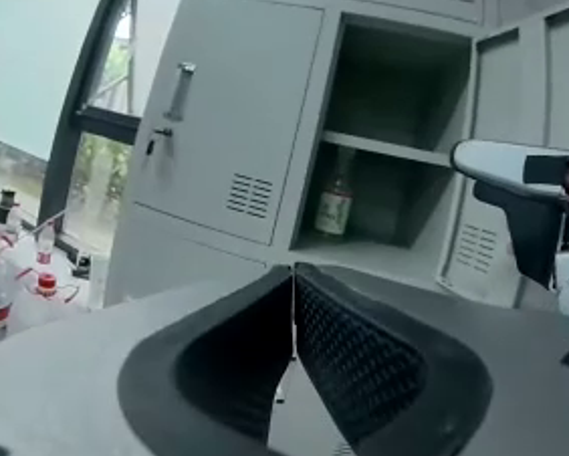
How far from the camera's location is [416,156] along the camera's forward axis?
50.2 centimetres

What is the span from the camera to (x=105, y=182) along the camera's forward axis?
1.428m

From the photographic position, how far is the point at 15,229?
47.57 inches

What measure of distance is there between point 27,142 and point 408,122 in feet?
6.648

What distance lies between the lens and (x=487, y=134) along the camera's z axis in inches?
16.04

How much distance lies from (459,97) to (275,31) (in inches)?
14.96

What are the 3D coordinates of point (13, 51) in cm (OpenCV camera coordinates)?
(-183.9, -99.7, 137.6)

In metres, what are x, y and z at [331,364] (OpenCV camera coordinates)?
(0.015, 0.045, 0.103)

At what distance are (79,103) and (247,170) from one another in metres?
1.336

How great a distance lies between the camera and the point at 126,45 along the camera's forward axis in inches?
50.05

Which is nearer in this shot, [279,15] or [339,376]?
[339,376]

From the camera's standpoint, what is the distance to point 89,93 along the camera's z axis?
4.209 ft

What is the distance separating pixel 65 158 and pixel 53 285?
0.744m

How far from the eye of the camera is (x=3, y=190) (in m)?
1.188

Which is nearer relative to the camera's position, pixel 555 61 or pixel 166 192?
pixel 555 61

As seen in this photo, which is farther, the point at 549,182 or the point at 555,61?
the point at 555,61

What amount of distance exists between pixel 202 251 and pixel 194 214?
6.3 centimetres

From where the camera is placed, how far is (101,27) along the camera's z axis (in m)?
1.176

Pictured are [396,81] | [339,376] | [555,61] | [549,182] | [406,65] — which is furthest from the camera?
[396,81]

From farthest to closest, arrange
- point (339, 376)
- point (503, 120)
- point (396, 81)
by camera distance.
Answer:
point (396, 81) > point (503, 120) > point (339, 376)

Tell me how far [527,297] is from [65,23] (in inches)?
88.34

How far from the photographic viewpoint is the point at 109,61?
129.4 cm

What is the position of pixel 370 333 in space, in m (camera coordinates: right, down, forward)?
(0.022, 0.029, 0.083)
